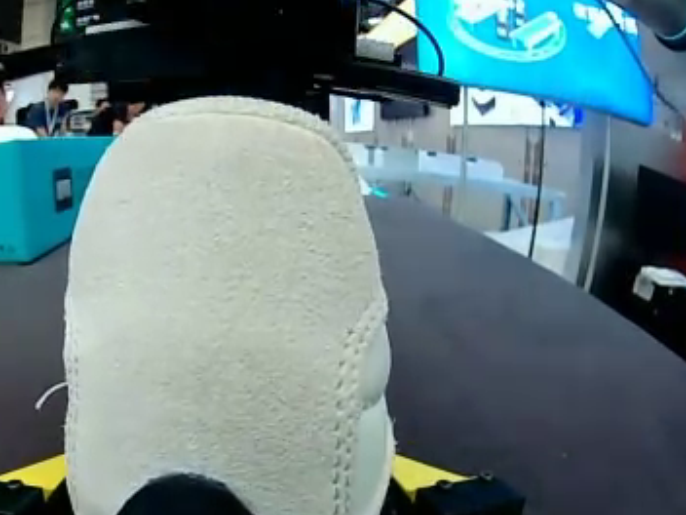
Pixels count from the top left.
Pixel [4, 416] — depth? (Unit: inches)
5 inches
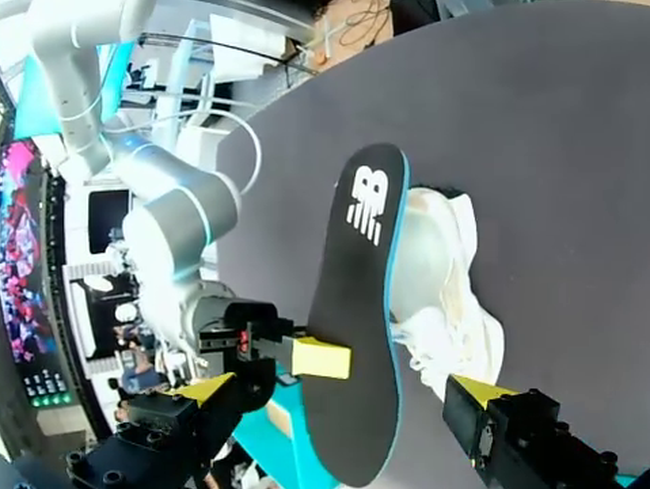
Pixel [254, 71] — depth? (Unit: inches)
75 inches
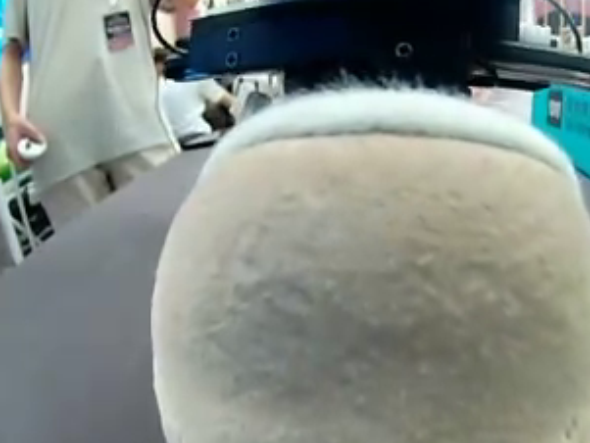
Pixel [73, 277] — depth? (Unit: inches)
13 inches
